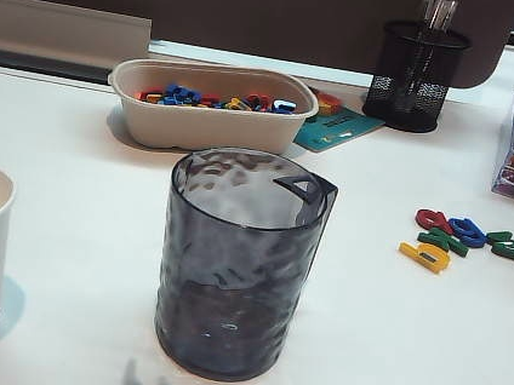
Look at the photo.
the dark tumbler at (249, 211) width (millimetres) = 69
